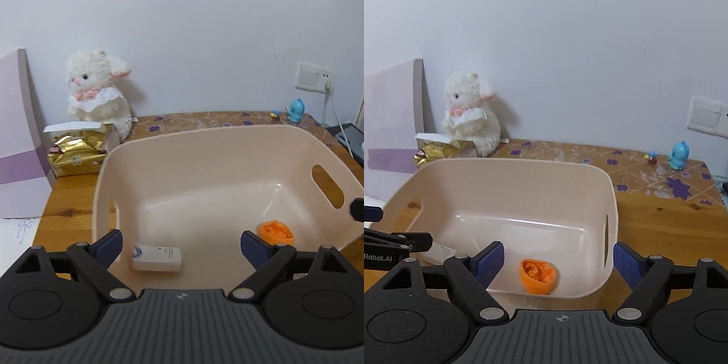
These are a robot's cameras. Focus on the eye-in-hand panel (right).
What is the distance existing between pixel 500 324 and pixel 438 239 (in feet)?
1.206

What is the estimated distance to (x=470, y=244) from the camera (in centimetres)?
36.3

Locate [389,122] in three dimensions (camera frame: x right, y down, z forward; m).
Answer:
(-0.551, -0.213, 0.669)

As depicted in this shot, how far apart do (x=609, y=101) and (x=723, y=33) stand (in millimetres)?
361

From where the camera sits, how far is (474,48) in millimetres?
550

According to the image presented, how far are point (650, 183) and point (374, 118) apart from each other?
942mm

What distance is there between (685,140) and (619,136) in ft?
0.610

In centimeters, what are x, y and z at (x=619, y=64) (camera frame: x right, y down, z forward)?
(17.0, -28.3, 48.7)

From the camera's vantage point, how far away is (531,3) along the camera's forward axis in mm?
449

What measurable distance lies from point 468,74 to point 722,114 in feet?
2.158

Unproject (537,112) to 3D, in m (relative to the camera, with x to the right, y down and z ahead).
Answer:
(-0.025, -0.189, 0.619)

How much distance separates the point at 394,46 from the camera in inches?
22.98

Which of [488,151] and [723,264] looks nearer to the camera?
[723,264]

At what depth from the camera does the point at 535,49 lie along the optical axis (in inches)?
20.49

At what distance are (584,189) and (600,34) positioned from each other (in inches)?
15.10

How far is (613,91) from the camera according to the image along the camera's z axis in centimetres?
53.0

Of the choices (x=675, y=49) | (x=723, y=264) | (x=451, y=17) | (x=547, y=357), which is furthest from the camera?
(x=451, y=17)

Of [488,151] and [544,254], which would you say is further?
[488,151]

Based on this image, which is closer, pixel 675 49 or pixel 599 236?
pixel 599 236

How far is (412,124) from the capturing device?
0.643m

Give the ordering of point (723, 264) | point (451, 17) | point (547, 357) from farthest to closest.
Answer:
point (451, 17) → point (723, 264) → point (547, 357)

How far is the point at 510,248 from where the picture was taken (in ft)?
1.151

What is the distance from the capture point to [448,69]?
1.975 ft
